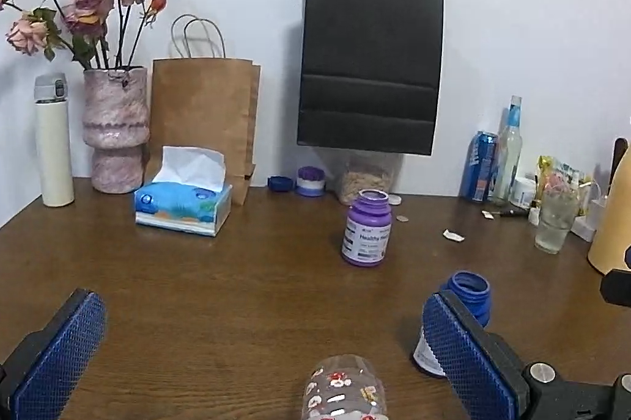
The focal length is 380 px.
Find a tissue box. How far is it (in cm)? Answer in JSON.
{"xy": [172, 206], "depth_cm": 55.1}
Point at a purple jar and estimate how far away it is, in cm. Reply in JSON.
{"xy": [369, 217], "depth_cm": 48.7}
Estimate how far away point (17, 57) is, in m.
0.687
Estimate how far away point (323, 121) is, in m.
0.643
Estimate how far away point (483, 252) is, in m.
0.558
